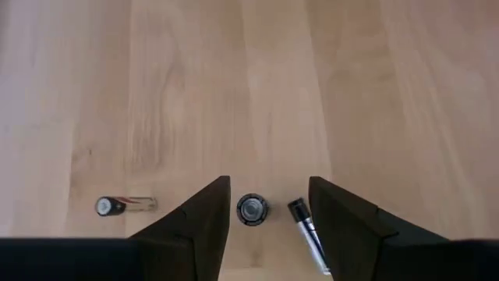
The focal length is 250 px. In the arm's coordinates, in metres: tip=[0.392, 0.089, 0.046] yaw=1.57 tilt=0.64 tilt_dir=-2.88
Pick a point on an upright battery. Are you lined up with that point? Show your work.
Upright battery: at (253, 210)
Spot straight below the gripper: (284, 194)
Error right in the image ≈ -0.010 m
Error up in the image ≈ -0.010 m
Image right, in the arm's axes = (cos(yaw), sin(yaw)) = (cos(1.57), sin(1.57)) = (0.001, 1.000)
Image up, in the arm's axes = (-sin(yaw), cos(yaw)) = (-1.000, 0.001)
Move = error right * image right + error up * image up = -0.010 * (0.001, 1.000) + (-0.010) * (-1.000, 0.001) = (0.010, -0.010) m
Target = tip + move = (0.392, 0.089) + (0.010, -0.010) = (0.402, 0.079) m
Distance to move = sqrt(0.010^2 + (-0.010)^2) = 0.014 m
Lined up (within 0.02 m)? 0.014 < 0.02, so yes
